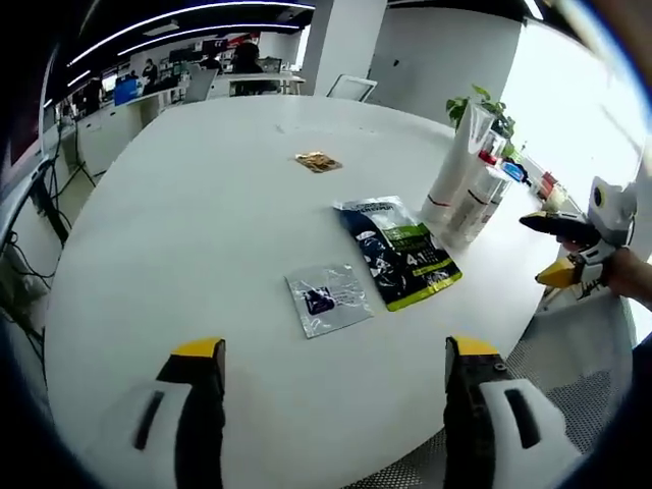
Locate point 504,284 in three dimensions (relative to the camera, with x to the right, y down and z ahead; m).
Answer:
(0.264, 0.062, 0.243)

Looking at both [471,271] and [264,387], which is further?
[471,271]

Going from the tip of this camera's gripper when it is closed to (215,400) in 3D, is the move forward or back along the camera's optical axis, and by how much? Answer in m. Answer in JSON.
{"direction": "back", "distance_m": 0.068}

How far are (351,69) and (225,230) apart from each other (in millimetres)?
3010

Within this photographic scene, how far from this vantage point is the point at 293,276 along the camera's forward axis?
0.648 feet

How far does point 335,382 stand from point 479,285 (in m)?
0.220

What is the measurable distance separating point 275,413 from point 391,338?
115mm

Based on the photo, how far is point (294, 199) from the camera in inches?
10.95

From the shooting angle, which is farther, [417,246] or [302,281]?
[417,246]

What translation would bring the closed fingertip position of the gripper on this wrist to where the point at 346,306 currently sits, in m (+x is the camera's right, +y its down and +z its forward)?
(0.017, 0.006, 0.062)

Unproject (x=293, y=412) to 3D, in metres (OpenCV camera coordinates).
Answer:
(-0.026, 0.121, 0.118)

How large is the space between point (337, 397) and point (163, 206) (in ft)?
0.988

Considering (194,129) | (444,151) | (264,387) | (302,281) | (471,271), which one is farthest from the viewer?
(444,151)

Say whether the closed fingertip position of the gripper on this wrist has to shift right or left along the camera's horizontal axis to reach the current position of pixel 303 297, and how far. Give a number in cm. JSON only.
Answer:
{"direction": "left", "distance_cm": 2.2}

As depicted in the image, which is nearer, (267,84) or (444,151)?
(444,151)

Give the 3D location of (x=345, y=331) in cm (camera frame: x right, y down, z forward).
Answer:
(1.3, 7.4, 17.0)

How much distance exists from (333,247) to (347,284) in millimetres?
48

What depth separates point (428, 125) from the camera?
0.961m

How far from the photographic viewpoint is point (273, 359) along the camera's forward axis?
0.470ft

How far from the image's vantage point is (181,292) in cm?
16.0

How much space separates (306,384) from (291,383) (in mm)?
11

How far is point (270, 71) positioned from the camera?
2.448 m

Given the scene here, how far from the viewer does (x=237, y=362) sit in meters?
0.135

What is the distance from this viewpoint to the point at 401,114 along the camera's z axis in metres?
0.990

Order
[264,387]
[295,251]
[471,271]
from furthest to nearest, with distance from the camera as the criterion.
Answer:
[471,271] → [295,251] → [264,387]

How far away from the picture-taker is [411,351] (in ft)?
0.539

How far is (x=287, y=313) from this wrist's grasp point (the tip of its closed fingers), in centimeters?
5.9
